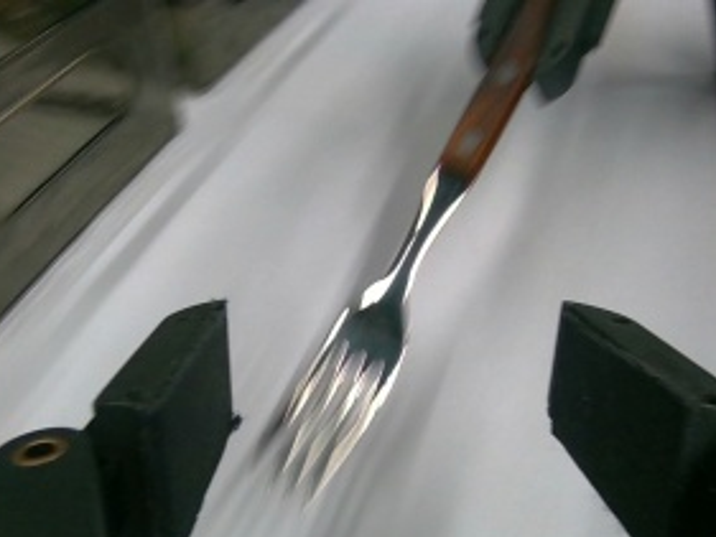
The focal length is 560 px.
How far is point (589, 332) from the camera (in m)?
0.088
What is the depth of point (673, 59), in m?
0.334
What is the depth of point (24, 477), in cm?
6.1
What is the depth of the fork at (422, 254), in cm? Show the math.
True size ~ 15.7 cm
Edge pixels: (288, 481), (539, 59)
Apparent size = sqrt((539 - 288)**2 + (481 - 59)**2) = 491 px
Distance from the camera = focal length * true size / apparent size = 560 * 15.7 / 491 = 17.9 cm
